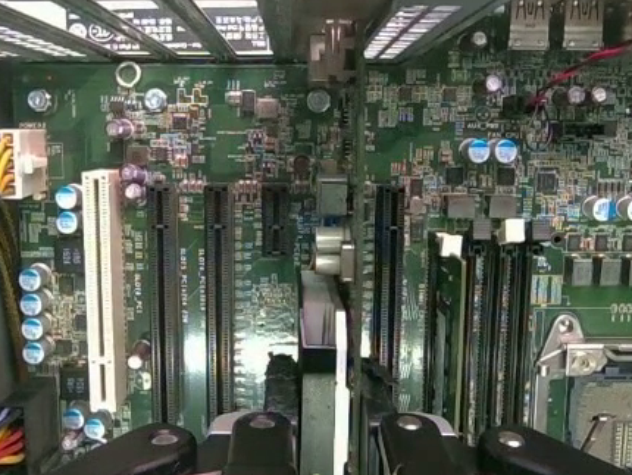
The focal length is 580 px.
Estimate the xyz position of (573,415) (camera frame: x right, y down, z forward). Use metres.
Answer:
(0.097, 0.067, 0.225)

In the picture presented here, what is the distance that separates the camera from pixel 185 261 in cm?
21.2

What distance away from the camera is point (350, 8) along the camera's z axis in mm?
119

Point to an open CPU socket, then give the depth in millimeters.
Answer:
(629, 405), 225 millimeters

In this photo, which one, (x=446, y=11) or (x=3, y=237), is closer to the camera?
(x=446, y=11)

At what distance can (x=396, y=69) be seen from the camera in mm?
203

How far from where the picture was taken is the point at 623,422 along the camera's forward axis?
0.226 meters

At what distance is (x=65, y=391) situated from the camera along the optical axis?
0.708 feet

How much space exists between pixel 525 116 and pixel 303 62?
8.2 centimetres

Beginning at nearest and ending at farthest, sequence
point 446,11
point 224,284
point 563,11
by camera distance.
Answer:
1. point 446,11
2. point 563,11
3. point 224,284

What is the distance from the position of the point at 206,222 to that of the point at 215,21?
87 millimetres

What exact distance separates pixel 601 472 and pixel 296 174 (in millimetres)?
140

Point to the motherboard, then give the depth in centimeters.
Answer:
[256,131], 20.5 centimeters

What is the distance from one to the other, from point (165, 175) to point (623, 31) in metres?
0.161

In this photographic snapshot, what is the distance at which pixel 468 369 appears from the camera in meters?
0.221

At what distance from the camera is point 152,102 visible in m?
0.202

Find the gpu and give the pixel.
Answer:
[325,322]

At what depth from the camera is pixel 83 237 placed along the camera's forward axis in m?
0.207

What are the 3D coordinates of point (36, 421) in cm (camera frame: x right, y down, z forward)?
(-9.8, 6.4, 20.3)

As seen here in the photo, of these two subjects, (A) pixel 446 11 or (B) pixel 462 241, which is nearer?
(A) pixel 446 11
